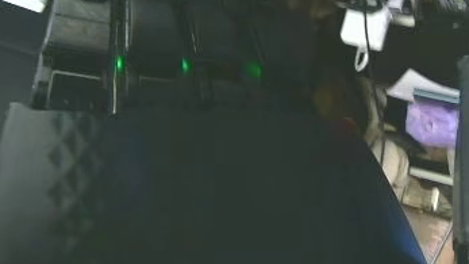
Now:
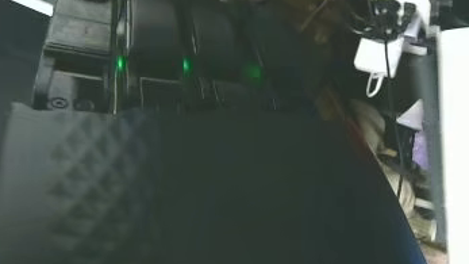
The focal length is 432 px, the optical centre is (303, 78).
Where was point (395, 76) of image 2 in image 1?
[382, 49]
